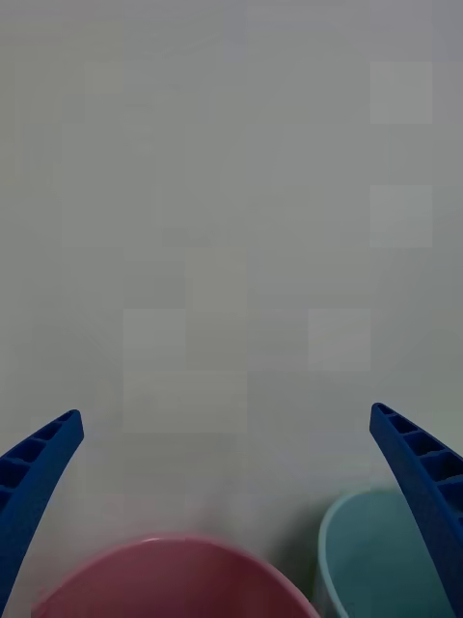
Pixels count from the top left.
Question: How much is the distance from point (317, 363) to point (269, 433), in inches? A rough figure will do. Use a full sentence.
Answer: Point (269, 433) lies at a distance from point (317, 363) of about 2 in.

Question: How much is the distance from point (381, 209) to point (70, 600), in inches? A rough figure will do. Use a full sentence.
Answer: Point (70, 600) lies at a distance from point (381, 209) of about 12 in.

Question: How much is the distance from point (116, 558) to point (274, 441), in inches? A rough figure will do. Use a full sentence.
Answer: Point (274, 441) lies at a distance from point (116, 558) of about 5 in.

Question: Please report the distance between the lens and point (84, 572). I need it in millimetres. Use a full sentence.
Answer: Measured from the camera, point (84, 572) is 211 mm away.

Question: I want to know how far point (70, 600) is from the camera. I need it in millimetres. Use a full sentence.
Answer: The distance between the lens and point (70, 600) is 207 mm.

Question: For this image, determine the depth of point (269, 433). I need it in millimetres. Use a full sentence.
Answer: The z-distance from the camera to point (269, 433) is 258 mm.

